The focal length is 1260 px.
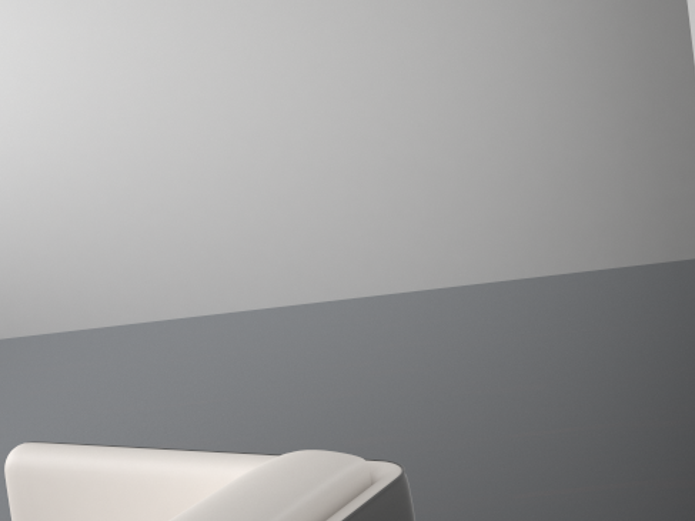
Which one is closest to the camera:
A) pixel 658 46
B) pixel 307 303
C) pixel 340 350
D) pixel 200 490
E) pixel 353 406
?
pixel 200 490

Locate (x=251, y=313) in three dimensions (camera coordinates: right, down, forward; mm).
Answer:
(-508, 274, 6800)

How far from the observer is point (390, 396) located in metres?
4.89

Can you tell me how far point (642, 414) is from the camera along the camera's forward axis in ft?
13.9

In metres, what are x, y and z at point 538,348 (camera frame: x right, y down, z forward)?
(0.79, 0.36, 5.26)

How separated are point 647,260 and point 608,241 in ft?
0.73

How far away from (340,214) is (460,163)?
697 mm

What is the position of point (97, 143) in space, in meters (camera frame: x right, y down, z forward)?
(-1.35, -0.63, 6.81)

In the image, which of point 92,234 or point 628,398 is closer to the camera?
point 628,398

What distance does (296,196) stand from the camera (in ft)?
22.1

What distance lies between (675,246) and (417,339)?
5.59 ft

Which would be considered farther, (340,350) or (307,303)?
(307,303)

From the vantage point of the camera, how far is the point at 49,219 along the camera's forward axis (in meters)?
6.91

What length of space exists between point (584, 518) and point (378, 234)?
3403 millimetres

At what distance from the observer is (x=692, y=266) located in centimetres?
641

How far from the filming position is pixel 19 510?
251 centimetres

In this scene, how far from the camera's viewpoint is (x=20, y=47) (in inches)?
266

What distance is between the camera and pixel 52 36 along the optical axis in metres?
6.73

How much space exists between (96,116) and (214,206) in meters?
0.80

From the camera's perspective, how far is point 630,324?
5.43m

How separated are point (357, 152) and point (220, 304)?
3.67ft

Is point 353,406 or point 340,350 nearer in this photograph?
point 353,406

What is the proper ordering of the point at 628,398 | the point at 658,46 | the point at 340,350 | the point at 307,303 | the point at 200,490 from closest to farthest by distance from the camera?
the point at 200,490 → the point at 628,398 → the point at 340,350 → the point at 658,46 → the point at 307,303
